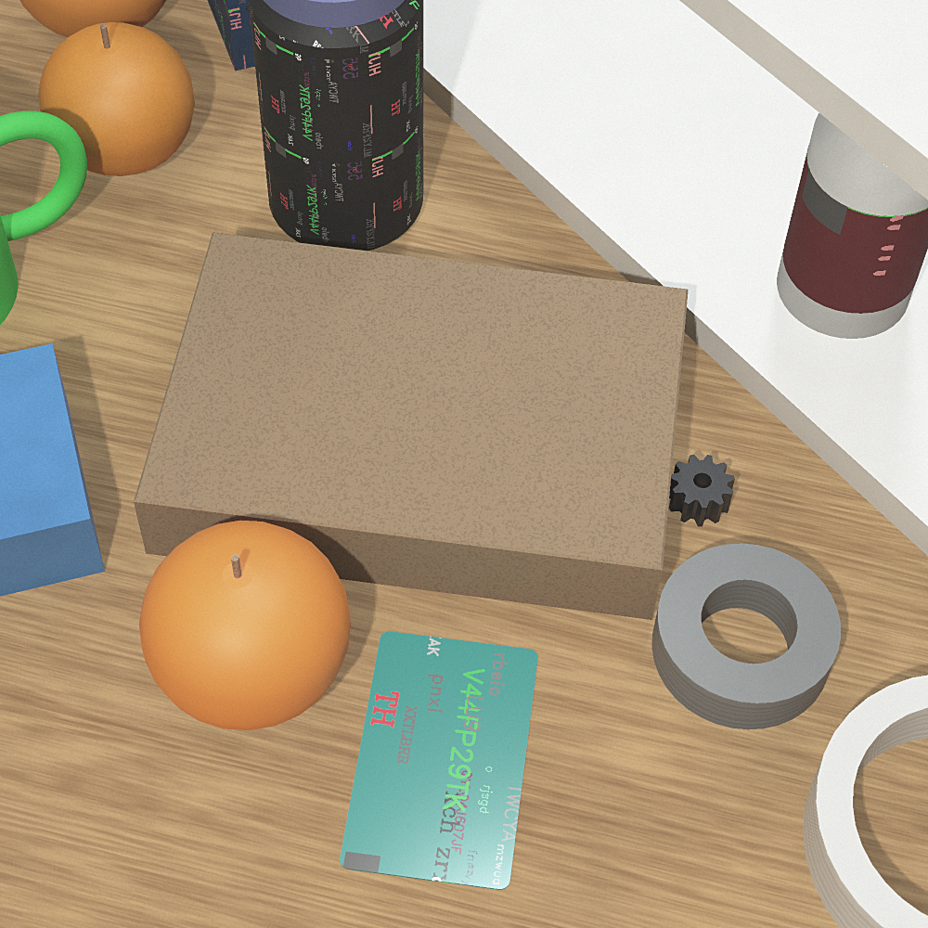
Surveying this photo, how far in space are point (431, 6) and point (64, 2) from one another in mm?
153

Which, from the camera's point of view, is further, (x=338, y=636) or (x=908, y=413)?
(x=908, y=413)

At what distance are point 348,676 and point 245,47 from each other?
29.4cm

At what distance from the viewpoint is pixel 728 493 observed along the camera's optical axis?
2.104 ft

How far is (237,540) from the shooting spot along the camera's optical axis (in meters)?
0.570

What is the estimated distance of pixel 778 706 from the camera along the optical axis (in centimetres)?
59.1

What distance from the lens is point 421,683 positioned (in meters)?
0.609

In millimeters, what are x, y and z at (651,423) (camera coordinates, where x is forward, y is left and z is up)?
(630, -65, 14)

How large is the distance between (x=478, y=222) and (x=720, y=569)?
19.1 centimetres

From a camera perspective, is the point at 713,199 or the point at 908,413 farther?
the point at 713,199

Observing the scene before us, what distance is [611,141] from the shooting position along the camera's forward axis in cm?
73.5

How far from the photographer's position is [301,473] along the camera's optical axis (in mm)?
616

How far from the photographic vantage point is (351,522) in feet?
1.986

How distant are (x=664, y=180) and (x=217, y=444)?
0.722ft

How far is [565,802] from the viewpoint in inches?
23.10

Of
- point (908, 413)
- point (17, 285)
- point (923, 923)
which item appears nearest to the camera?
point (923, 923)

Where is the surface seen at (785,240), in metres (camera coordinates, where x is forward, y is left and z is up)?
(0.679, -0.120, 0.083)
